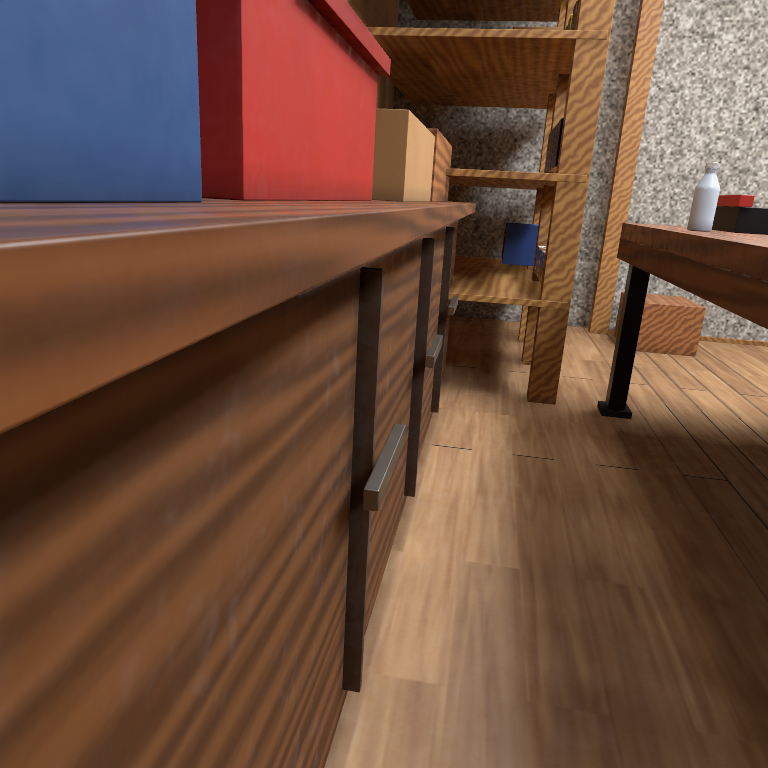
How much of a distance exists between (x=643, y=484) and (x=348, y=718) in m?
1.299

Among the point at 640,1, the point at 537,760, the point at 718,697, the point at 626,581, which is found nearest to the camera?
the point at 537,760

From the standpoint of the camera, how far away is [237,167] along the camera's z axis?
59.4 centimetres

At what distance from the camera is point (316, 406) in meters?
0.649

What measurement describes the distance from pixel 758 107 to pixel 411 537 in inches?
151.58

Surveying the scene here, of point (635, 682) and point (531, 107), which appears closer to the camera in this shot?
point (635, 682)

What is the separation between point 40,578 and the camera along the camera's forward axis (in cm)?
24.8

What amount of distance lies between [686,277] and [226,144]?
1358 mm

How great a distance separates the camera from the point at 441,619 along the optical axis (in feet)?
4.123

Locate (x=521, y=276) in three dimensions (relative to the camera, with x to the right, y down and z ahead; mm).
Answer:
(751, -587, 3306)

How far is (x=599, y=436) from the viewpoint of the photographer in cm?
231.1

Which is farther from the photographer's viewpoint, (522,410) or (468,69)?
(468,69)

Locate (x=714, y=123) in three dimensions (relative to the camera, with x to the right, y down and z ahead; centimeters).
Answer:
(211.3, -166.6, 387.1)

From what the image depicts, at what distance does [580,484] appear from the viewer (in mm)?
1903

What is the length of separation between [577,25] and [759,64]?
2291 millimetres

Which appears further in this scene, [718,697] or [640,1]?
[640,1]

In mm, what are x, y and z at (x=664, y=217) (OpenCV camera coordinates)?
(1889, -1121, 4077)

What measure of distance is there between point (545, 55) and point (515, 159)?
1.649 metres

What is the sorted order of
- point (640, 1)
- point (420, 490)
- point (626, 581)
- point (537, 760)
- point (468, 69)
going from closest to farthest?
1. point (537, 760)
2. point (626, 581)
3. point (420, 490)
4. point (468, 69)
5. point (640, 1)

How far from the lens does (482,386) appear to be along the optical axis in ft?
9.342

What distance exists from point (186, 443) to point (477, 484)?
157.8cm

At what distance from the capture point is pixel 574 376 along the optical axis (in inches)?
122.19

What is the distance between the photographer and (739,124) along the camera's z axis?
12.625ft
